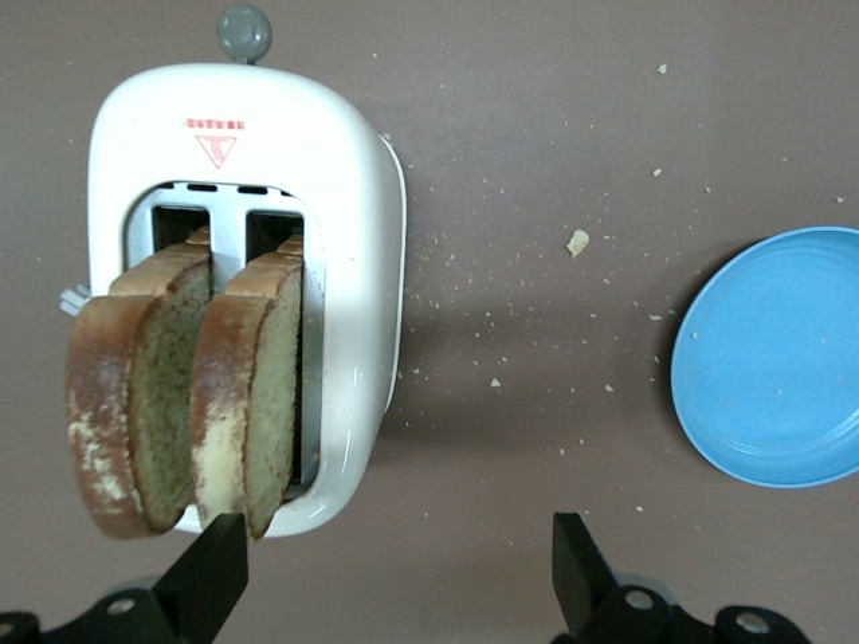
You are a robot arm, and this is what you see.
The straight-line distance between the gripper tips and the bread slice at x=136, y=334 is 11cm.
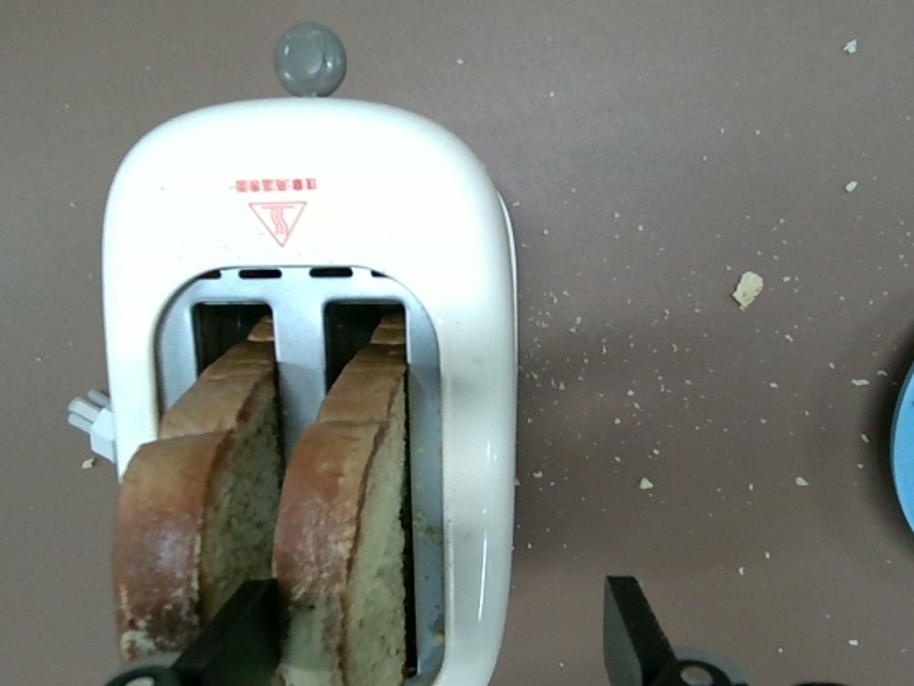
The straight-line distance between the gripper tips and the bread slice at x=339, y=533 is 4cm.
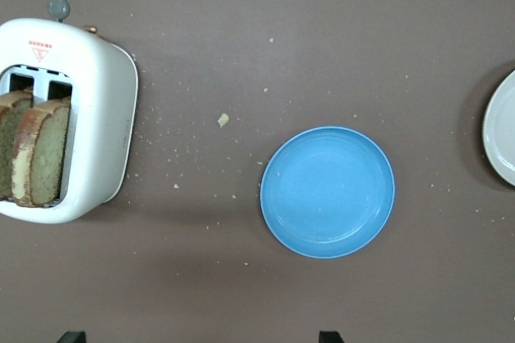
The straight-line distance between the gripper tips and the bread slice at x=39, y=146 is 29cm.
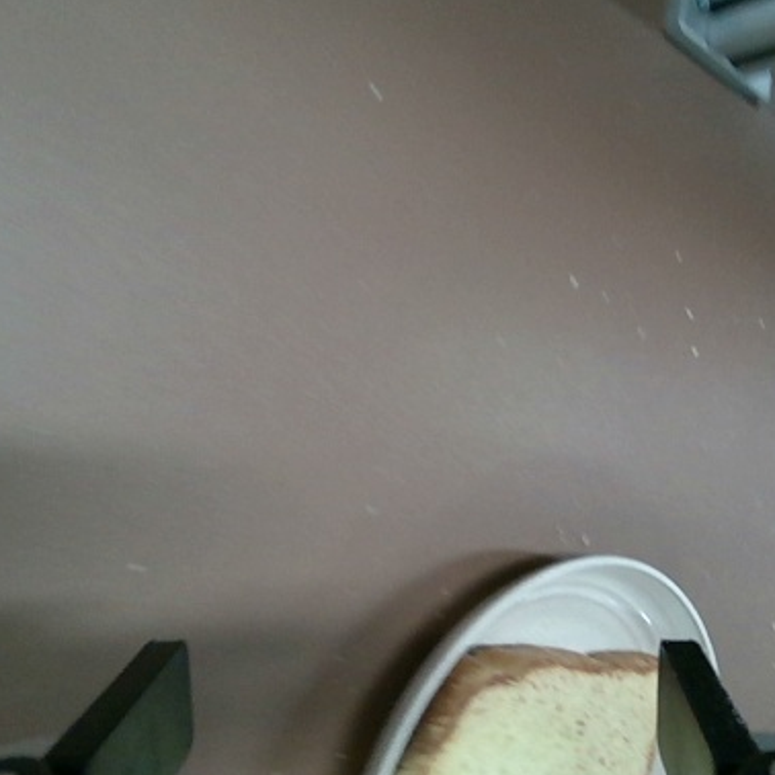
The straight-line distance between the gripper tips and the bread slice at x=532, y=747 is 14cm.
